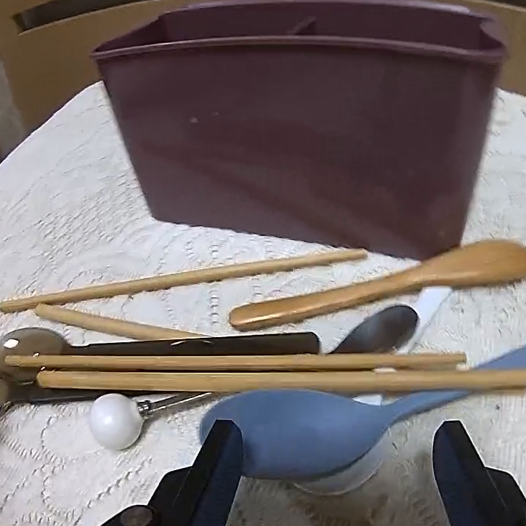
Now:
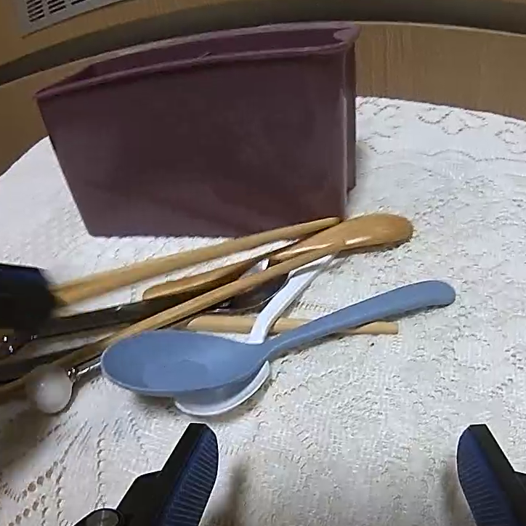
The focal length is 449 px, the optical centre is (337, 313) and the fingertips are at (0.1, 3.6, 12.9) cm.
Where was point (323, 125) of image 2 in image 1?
[462, 138]
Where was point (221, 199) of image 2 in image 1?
[319, 197]
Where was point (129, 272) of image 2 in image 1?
[204, 275]
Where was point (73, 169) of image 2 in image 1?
[136, 141]
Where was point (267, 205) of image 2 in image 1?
[377, 214]
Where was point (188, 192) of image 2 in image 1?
[279, 185]
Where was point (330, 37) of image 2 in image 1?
[477, 31]
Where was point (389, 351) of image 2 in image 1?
[515, 418]
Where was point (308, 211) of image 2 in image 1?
[428, 231]
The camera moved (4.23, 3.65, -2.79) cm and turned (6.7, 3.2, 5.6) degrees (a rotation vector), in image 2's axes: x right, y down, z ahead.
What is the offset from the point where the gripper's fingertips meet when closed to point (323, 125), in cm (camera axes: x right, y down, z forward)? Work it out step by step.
Same point in image 1: (462, 138)
Lens distortion: too large to triangulate
Depth by eye ≈ 19.7 cm
Right of the camera ≈ -0.6 cm
Down from the camera ≈ -8.8 cm
Offset = (right, down, depth) - fingertips = (-0.6, -8.8, 19.7) - (0.1, 3.6, 12.9) = (-0.7, -12.4, 6.8) cm
Would closing now pinch that exact spot? no
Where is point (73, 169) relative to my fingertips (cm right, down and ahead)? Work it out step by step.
Same point in image 1: (136, 141)
Lens distortion: too large to triangulate
Depth by eye ≈ 22.8 cm
Right of the camera ≈ -16.1 cm
Down from the camera ≈ -8.7 cm
Offset = (right, down, depth) - fingertips = (-16.1, -8.7, 22.8) - (0.1, 3.6, 12.9) = (-16.2, -12.3, 9.9) cm
Would closing now pinch that exact spot? no
